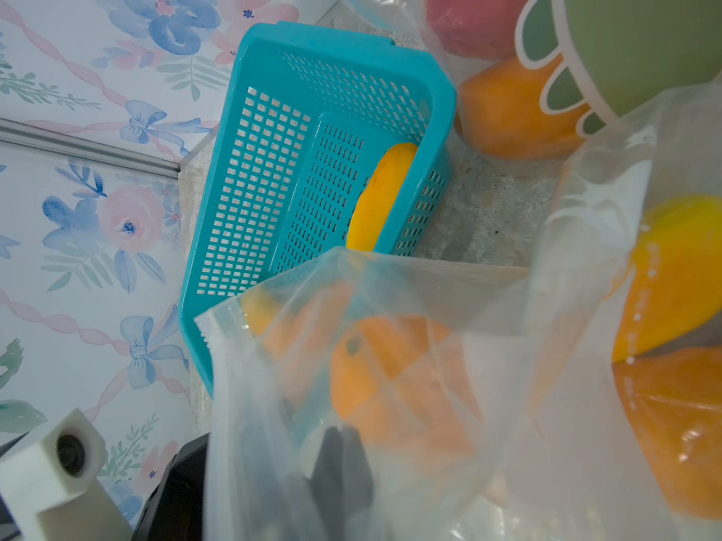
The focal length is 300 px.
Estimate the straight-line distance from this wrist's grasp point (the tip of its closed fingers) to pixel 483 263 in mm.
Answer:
207

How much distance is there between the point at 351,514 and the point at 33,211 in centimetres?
77.5

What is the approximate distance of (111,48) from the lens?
0.401 meters

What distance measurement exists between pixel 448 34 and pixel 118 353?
0.751m

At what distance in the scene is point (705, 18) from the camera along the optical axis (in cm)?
14.2

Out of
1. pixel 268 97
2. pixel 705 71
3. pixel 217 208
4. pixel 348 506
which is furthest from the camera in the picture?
pixel 217 208

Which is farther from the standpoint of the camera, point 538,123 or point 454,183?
point 454,183

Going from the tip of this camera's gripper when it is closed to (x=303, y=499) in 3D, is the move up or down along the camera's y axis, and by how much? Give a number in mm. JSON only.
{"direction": "down", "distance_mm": 45}

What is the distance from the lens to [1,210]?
1.627ft

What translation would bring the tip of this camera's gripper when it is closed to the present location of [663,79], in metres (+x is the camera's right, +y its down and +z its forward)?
(0.154, -0.139, 0.064)

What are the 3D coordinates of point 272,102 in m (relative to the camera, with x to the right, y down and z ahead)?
(-0.103, -0.181, 0.345)

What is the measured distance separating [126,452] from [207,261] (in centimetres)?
48.4

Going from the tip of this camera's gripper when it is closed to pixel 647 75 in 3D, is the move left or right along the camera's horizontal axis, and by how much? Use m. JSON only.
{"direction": "right", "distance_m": 0.145}

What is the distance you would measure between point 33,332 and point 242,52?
59.1 cm

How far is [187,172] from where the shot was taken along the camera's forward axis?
0.631 m

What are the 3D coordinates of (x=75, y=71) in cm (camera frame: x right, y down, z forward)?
(-42.3, -27.4, 42.7)

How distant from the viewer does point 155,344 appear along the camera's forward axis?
65.0cm

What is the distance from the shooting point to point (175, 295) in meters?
0.696

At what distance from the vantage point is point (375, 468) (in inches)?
5.90

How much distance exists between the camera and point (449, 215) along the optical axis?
282 millimetres

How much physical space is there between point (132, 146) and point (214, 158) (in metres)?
0.426

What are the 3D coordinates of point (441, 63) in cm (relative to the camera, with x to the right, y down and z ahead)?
(4.6, -11.1, 17.7)

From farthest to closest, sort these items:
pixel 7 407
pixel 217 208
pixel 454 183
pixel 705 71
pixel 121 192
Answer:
1. pixel 121 192
2. pixel 7 407
3. pixel 217 208
4. pixel 454 183
5. pixel 705 71

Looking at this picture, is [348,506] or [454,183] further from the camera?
[454,183]

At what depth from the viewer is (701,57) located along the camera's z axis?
153 mm

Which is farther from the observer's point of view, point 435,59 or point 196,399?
point 196,399
